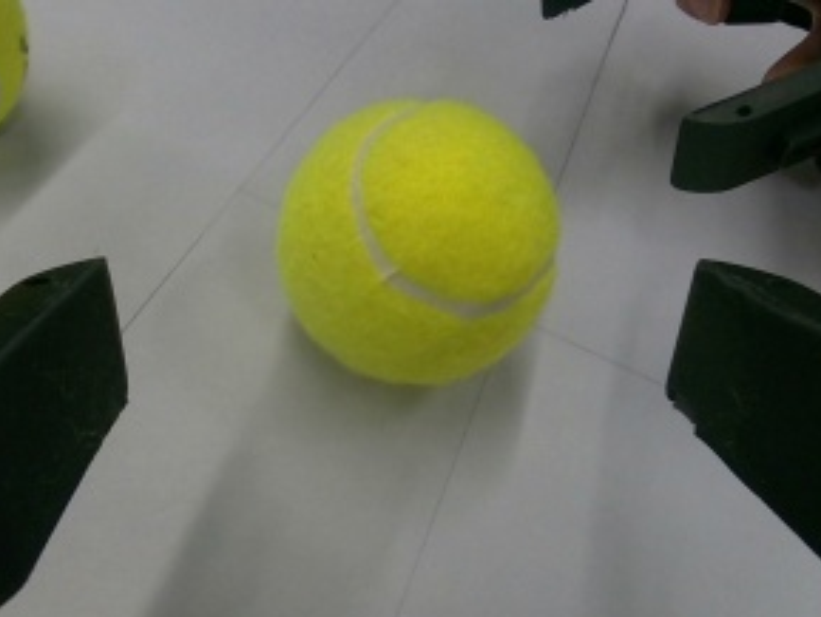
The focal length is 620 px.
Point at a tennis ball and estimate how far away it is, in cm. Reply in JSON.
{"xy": [419, 223], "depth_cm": 11.9}
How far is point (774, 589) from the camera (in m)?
0.155
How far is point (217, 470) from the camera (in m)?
0.146
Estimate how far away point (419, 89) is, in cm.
24.1
